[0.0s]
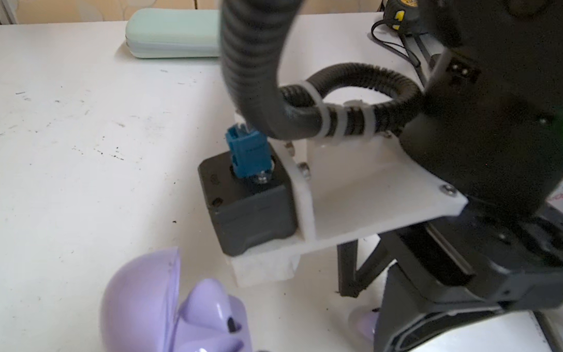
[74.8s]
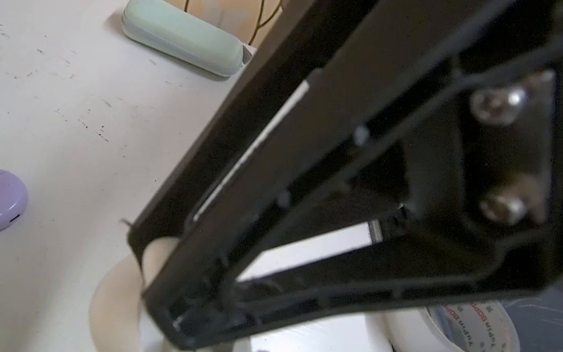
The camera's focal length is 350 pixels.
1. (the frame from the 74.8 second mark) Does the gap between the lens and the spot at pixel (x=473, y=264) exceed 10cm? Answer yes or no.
No
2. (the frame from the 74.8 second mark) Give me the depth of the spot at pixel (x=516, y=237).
7.3cm
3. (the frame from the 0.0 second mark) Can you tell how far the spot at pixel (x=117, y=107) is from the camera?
38.7cm
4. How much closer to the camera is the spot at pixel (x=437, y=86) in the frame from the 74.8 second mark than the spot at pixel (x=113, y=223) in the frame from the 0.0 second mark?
21.4cm
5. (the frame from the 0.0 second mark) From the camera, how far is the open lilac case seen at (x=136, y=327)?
7.6cm
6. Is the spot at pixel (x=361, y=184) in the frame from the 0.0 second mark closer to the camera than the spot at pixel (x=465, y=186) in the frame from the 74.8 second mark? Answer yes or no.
No
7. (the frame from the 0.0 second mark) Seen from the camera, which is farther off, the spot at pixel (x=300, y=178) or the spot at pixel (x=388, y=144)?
The spot at pixel (x=388, y=144)
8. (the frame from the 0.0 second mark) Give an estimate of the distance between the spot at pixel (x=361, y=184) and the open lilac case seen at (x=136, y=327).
10.1cm
